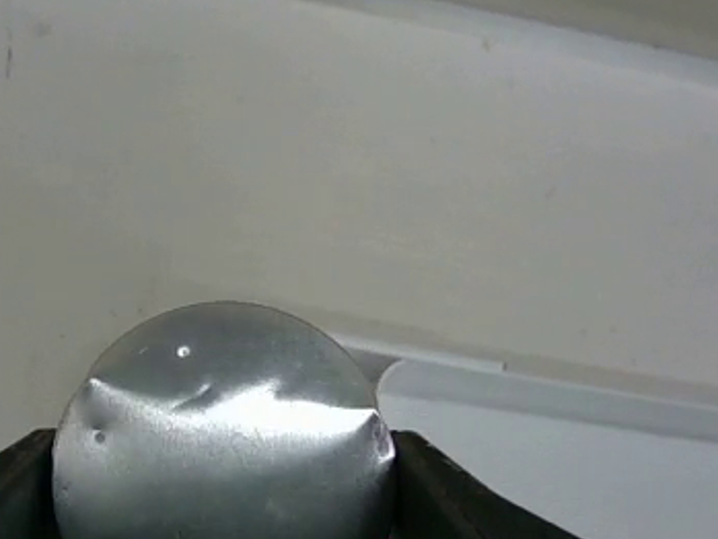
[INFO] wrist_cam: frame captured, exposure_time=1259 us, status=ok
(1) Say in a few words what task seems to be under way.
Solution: moving a gripped object
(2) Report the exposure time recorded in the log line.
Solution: 1259 us
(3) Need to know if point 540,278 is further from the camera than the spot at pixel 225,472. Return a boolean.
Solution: true
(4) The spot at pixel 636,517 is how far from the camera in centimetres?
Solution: 33.5 centimeters
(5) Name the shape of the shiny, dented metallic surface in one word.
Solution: round
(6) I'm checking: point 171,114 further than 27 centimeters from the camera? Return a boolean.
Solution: true
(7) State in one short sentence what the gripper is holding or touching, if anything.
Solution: The gripper is holding an object with a dented silver top.
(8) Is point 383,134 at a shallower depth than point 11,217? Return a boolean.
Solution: false
